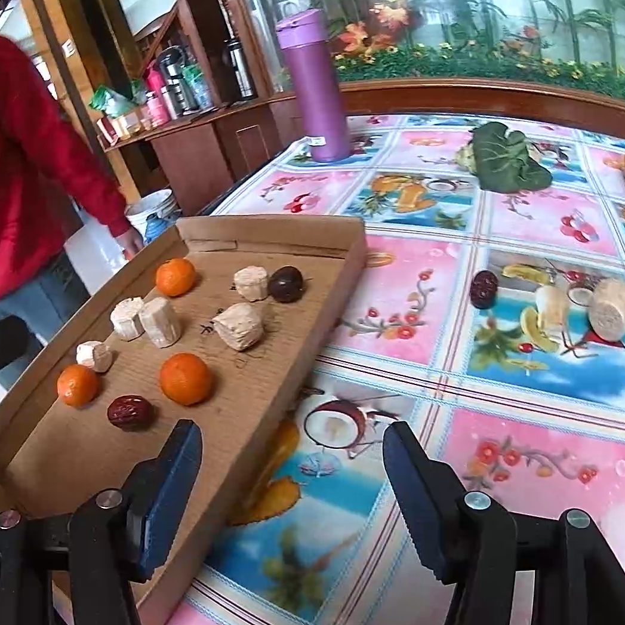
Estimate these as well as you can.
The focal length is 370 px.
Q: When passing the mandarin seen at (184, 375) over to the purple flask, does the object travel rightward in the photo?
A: yes
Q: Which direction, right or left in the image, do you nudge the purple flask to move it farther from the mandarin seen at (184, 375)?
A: right
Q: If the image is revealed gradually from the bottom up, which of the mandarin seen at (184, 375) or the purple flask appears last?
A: the purple flask
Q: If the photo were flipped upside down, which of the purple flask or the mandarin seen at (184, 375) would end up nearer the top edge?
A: the mandarin
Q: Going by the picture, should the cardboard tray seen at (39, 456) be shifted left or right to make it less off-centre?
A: right
